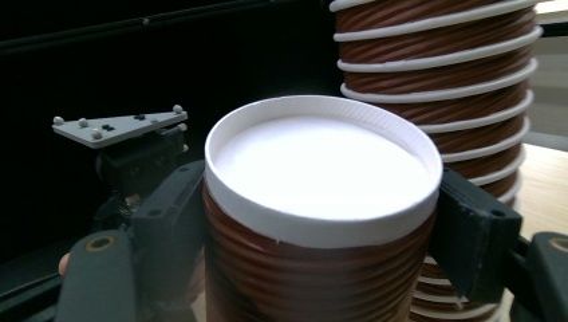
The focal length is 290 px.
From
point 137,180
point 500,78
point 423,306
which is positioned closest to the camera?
point 500,78

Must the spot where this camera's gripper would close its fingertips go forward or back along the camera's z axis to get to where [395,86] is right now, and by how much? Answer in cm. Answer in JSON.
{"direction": "forward", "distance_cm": 2.0}

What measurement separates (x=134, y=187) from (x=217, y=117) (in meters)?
1.168

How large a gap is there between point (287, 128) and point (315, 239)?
0.168ft

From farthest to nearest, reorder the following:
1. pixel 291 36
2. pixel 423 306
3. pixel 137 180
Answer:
1. pixel 291 36
2. pixel 137 180
3. pixel 423 306

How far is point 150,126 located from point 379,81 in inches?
5.75

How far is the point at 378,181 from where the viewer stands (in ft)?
0.260

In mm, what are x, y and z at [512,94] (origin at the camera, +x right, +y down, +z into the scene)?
(98, -28, 123)

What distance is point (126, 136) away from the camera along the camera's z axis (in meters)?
0.185

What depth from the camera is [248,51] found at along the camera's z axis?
1.274m

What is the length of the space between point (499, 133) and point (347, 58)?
0.254ft

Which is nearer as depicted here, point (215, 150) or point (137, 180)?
point (215, 150)

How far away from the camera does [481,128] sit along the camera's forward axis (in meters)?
0.125

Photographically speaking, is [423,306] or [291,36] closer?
[423,306]

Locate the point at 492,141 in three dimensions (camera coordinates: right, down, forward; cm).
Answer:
(9.2, -0.9, 12.6)

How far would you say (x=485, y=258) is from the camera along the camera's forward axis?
71mm

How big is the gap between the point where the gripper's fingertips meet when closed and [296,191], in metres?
0.037

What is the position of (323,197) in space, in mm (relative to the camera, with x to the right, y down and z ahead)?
(10, 9, 74)

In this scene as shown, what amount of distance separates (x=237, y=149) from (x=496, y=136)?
11.3cm

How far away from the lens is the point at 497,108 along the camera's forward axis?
0.403 feet

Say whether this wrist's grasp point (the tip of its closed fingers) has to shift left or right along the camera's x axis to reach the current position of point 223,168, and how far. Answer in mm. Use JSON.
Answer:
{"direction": "left", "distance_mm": 26}

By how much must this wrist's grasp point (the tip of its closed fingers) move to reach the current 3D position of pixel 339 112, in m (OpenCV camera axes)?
(0.013, -0.028, 0.003)

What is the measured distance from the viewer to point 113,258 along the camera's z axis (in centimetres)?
6.2

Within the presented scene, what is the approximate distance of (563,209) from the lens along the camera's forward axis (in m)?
0.319

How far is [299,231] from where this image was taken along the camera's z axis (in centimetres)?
6.3

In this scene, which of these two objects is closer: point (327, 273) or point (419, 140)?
point (327, 273)

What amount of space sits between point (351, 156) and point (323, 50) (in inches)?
57.24
